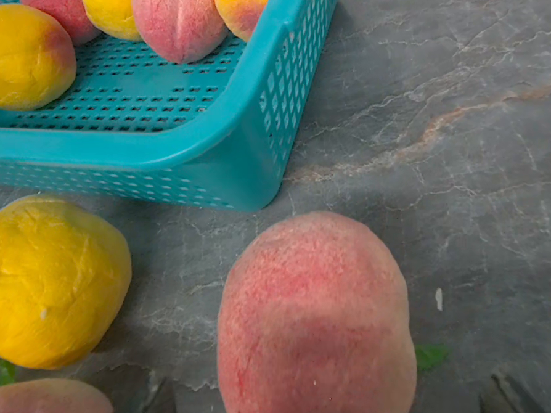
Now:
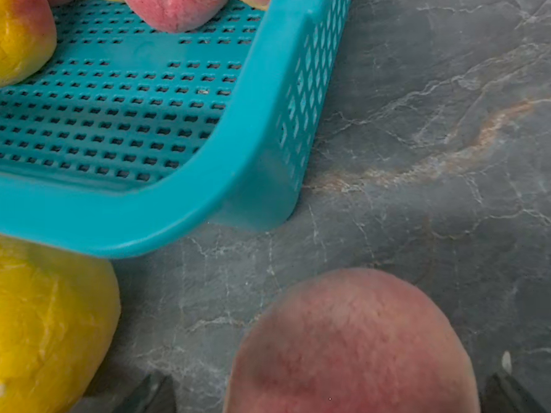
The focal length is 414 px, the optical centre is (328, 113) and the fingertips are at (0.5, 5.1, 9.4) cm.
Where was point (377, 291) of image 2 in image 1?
[332, 217]
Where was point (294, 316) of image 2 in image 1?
[273, 232]
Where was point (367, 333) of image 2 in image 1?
[323, 235]
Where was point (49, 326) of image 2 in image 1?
[81, 270]
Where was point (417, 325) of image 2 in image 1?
[359, 235]
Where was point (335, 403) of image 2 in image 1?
[299, 275]
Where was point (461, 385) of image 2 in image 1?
[388, 274]
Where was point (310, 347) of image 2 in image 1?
[283, 245]
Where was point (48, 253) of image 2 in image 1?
[80, 217]
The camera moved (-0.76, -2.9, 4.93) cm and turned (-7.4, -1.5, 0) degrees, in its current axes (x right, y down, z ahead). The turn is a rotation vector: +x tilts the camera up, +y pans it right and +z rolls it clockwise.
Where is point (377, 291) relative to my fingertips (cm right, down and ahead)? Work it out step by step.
Match in image 1: (332, 217)
Lens distortion: small
With the camera's turn undone = (332, 217) rotated by (7.4, 1.5, 0) degrees = (343, 162)
Disparity in y = 162 - 291 = -129 px
Pixels from centre = 162 - 113 = 49 px
Depth = (focal length * move down - pixels from centre * move ahead) / disparity = (414 * (-2.9) - 49 * 4.93) / (-129) = (-1200.6 - 241.57) / (-129) = -1442.17 / (-129) = 11.2 cm
Right of the camera ≈ 1.3 cm
Down from the camera ≈ 4.5 cm
Offset = (right, down, depth) - fingertips = (1.3, 4.5, 11.2) - (0.5, 5.1, 9.4) = (0.8, -0.6, 1.8) cm
Would the fingertips close on that exact spot? no
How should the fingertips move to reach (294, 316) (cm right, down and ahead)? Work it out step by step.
Match in image 1: (273, 232)
Lens distortion: small
With the camera's turn undone = (273, 232) rotated by (7.4, 1.5, 0) degrees = (285, 176)
Disparity in y = 176 - 316 = -140 px
Pixels from centre = 176 - 113 = 63 px
Depth = (focal length * move down - pixels from centre * move ahead) / disparity = (414 * (-2.9) - 63 * 4.93) / (-140) = (-1200.6 - 310.59) / (-140) = -1511.19 / (-140) = 10.8 cm
Right of the camera ≈ -0.9 cm
Down from the camera ≈ 4.9 cm
Offset = (right, down, depth) - fingertips = (-0.9, 4.9, 10.8) - (0.5, 5.1, 9.4) = (-1.4, -0.2, 1.4) cm
Would the fingertips close on that exact spot? maybe
